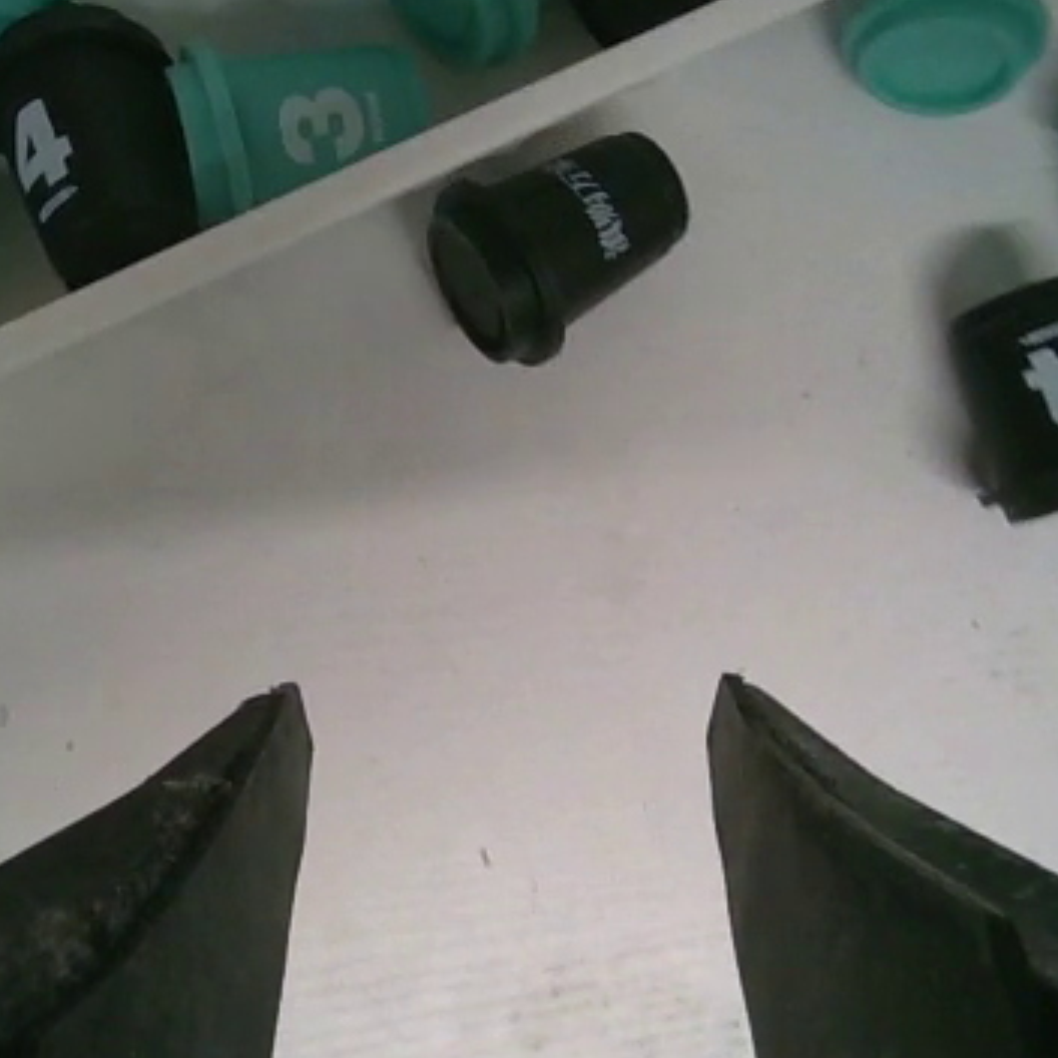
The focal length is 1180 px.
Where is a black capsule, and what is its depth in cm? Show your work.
Pixel: (560, 244)
Edges: (441, 288), (689, 216)
Apparent span = √((689 − 441)² + (288 − 216)²) = 258 px
Actual span ≈ 4.8 cm
Depth = focal length × actual span / apparent span = 1180 × 4.8 / 258 = 22.0 cm
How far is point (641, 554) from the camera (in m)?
0.242
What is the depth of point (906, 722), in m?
0.249
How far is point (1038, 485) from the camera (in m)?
0.223
